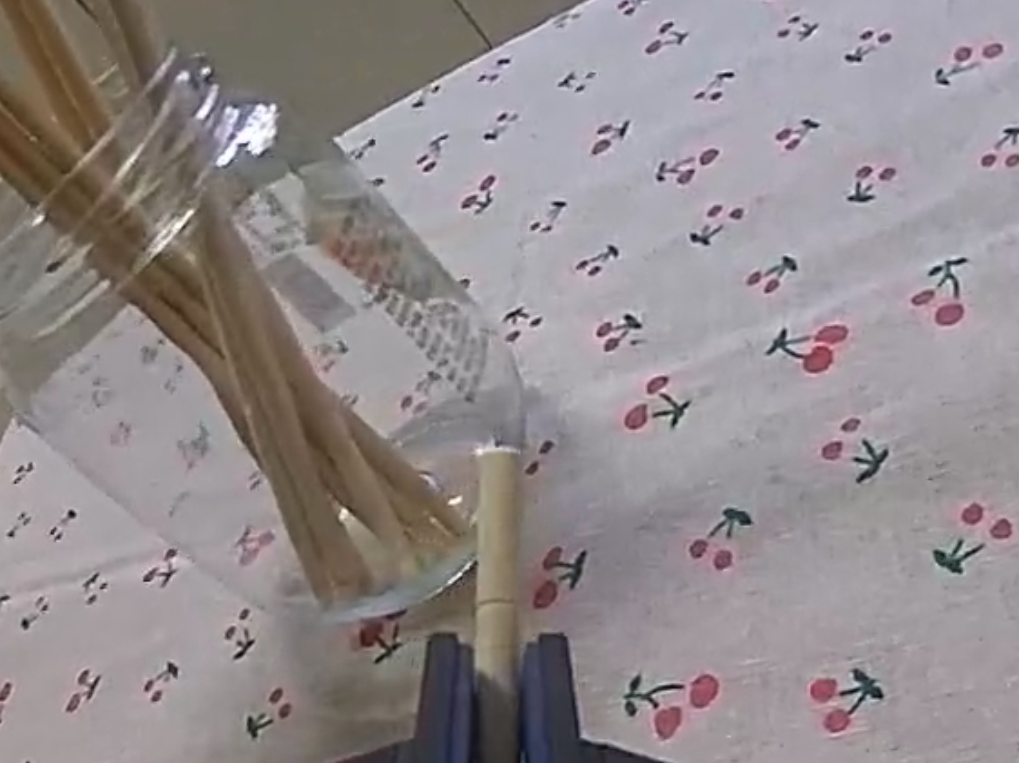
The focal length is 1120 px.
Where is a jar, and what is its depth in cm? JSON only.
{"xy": [42, 278], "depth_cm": 18.3}
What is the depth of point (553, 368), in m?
0.268
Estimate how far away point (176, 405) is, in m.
0.201
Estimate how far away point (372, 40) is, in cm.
114.3
